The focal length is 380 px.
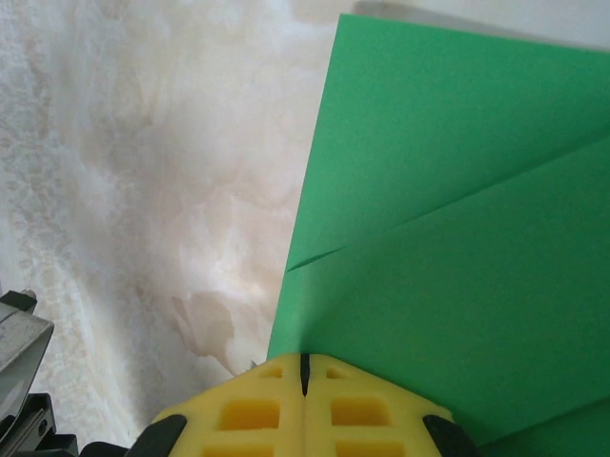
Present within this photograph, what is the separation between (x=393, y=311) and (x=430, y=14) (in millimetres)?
54

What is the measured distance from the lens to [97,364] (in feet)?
0.769

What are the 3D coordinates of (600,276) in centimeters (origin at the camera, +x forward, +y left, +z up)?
(5.1, -4.1, -0.6)

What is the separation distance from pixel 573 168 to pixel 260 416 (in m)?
0.067

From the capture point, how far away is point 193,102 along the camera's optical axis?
0.114 metres

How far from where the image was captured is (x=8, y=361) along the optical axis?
3.52 inches

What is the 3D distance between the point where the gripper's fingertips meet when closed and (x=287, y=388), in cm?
2.1

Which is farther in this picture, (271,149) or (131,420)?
(131,420)

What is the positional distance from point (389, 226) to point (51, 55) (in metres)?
0.221

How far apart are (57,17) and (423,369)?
0.228 metres

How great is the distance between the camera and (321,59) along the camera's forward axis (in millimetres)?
78

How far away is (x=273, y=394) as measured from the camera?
7.1 centimetres

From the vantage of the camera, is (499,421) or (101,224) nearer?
(499,421)

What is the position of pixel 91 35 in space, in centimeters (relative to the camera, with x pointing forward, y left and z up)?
(15.9, 9.1, 8.4)

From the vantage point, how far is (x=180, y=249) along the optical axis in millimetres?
134

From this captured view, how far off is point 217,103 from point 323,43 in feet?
0.131

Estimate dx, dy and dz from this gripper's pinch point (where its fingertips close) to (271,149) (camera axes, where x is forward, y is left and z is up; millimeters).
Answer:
(0, 9, 56)

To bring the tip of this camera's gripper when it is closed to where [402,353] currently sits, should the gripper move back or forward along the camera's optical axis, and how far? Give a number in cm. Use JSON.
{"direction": "back", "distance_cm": 1.9}

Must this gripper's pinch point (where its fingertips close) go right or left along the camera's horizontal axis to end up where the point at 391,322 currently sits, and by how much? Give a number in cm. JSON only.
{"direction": "right", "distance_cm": 1.7}

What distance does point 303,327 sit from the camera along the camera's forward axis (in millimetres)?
91

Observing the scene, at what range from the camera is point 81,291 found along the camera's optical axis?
0.768 ft

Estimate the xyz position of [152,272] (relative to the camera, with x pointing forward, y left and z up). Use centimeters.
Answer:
(15.4, 6.3, -1.7)

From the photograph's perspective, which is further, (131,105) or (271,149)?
(131,105)

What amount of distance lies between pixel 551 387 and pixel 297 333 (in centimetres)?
5.4

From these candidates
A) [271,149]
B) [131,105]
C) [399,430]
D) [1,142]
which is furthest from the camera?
[1,142]

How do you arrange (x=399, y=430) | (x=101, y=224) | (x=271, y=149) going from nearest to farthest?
(x=399, y=430) < (x=271, y=149) < (x=101, y=224)

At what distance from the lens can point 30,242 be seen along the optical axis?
320 mm
